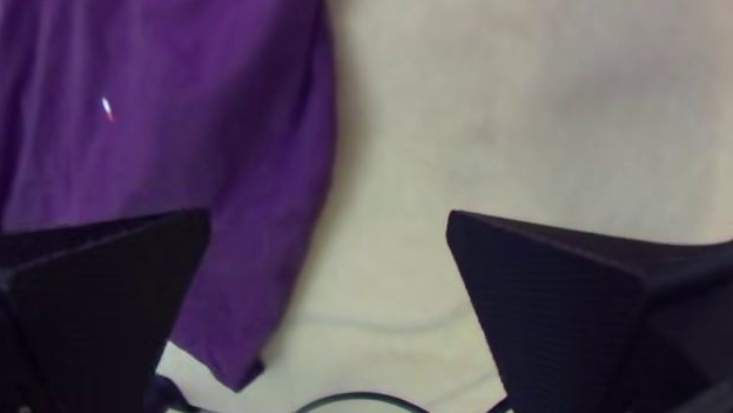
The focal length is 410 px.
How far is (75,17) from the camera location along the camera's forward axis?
15.9cm

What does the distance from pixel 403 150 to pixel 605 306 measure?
11.9cm

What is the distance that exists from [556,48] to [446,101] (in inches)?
1.92

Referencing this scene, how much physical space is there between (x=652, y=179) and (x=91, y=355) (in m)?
0.20

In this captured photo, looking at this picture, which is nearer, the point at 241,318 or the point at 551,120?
the point at 551,120

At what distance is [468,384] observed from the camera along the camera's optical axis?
22.3cm

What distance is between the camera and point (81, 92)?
18.1 centimetres

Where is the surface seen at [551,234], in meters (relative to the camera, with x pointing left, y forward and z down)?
(-0.036, 0.073, 0.007)

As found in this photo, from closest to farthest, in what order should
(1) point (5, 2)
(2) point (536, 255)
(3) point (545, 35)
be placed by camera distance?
(2) point (536, 255), (3) point (545, 35), (1) point (5, 2)

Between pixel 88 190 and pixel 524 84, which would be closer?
pixel 524 84

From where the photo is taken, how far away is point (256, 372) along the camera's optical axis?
0.25 metres

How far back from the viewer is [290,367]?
0.25 metres

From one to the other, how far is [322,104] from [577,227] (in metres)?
0.12

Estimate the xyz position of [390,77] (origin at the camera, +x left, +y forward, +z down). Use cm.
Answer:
(-1.0, 15.2, -5.0)

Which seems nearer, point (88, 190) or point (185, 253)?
point (185, 253)

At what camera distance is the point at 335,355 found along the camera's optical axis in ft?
0.76

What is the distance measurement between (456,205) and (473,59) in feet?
0.20

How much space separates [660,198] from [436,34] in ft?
0.42

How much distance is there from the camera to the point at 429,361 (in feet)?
0.72

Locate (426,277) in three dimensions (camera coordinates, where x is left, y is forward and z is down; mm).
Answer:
(-29, 192, 35)

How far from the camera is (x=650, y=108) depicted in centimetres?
13.5

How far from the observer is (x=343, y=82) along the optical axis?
157 millimetres

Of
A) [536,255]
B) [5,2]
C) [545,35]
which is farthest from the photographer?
[5,2]
